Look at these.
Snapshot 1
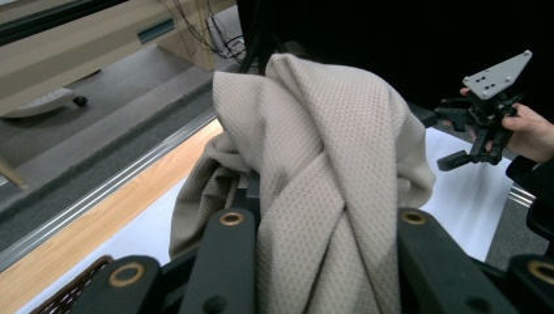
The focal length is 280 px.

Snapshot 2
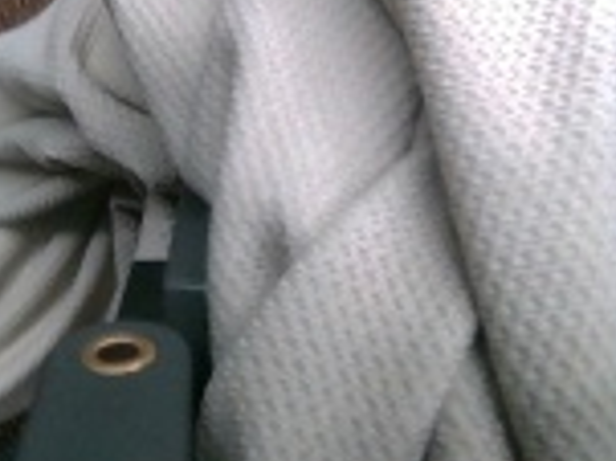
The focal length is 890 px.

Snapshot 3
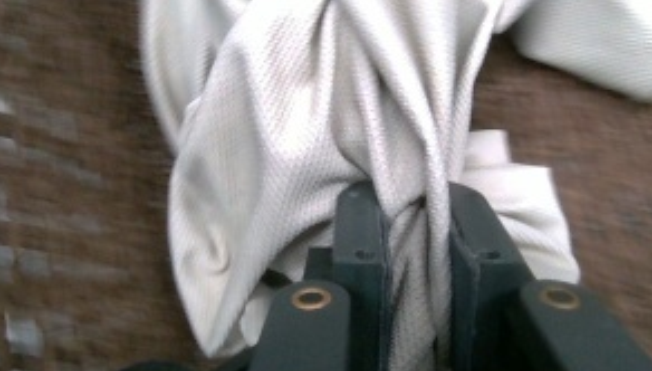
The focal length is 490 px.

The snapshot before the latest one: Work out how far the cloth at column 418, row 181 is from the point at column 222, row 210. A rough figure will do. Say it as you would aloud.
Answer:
Eighteen millimetres.
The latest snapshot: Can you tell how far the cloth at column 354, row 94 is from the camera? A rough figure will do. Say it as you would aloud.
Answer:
Ninety millimetres.
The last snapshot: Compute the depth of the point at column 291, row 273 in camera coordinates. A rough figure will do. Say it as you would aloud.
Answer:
One hundred three millimetres.
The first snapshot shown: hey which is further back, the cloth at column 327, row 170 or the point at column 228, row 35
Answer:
The point at column 228, row 35.
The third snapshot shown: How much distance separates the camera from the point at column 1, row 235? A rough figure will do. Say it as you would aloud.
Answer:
One hundred two millimetres.
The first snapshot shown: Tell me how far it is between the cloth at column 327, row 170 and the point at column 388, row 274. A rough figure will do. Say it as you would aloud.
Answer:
Twenty-eight millimetres.
